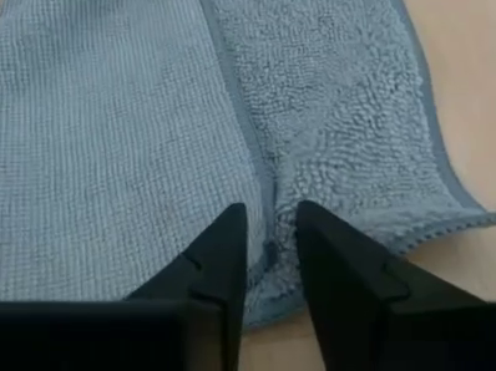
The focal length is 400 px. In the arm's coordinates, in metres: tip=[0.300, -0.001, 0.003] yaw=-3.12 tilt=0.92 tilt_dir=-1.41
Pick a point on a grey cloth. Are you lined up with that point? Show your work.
Grey cloth: pixel (195, 74)
Going straight down, the gripper lands at: (273, 228)
Offset right in the image: about -0.026 m
Offset up in the image: about 0.062 m
Image right, in the arm's axes = (cos(yaw), sin(yaw)) = (cos(-3.12), sin(-3.12)) = (-1.000, -0.022)
Image up, in the arm's axes = (-sin(yaw), cos(yaw)) = (0.022, -1.000)
Move = offset right * image right + offset up * image up = -0.026 * (-1.000, -0.022) + 0.062 * (0.022, -1.000) = (0.027, -0.061) m
New position = tip + move = (0.300, -0.001) + (0.027, -0.061) = (0.327, -0.062) m
Length of the move = sqrt(0.027^2 + (-0.061)^2) = 0.067 m
Lined up (within 0.02 m)? 0.067 >= 0.02, so no
